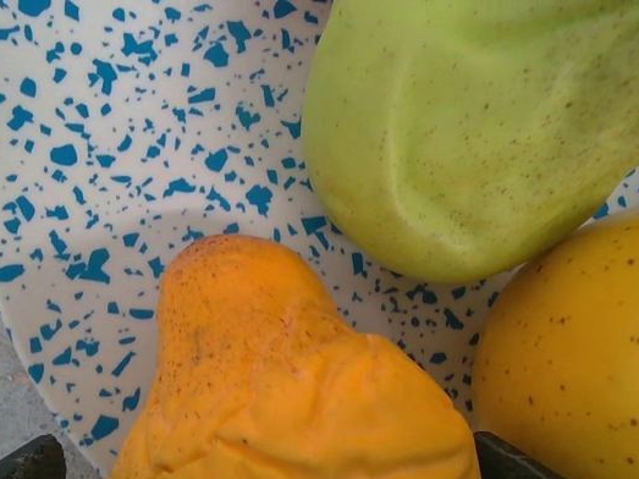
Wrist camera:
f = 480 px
> If you cropped rows off the bottom of the photo one at a time, which of the green fruit at <466, 136> or the yellow-orange fruit at <571, 367> would disappear first?
The yellow-orange fruit.
> If the photo were rotated 180 degrees, which side of the yellow-orange fruit at <571, 367> would the green fruit at <466, 136> be on, left or right?
Right.
> Would pushing the orange fruit at <285, 452> to the left, as seen from the camera, move it toward the yellow-orange fruit at <571, 367>?
No.
> Is the strip of image to the left of the plate at <113, 158> narrower than the strip to its right?
Yes.
> Imagine a barrier running down the left edge of the frame. Which would be nearer to it sideways, the orange fruit at <285, 452> or the green fruit at <466, 136>?
The orange fruit.
